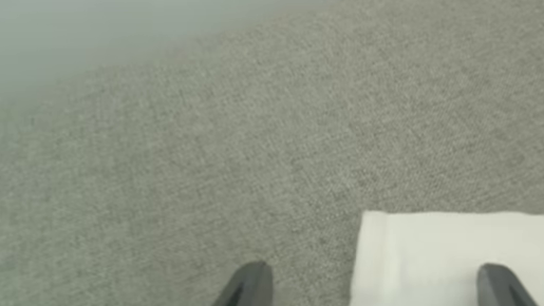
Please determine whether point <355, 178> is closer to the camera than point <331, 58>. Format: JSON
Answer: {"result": true}
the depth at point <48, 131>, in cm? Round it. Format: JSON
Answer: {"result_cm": 17}
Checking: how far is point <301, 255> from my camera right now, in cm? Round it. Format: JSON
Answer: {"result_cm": 12}
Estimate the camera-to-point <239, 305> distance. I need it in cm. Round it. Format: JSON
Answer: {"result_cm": 9}
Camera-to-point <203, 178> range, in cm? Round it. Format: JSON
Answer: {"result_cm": 14}
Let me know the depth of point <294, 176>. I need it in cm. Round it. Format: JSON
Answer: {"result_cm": 14}
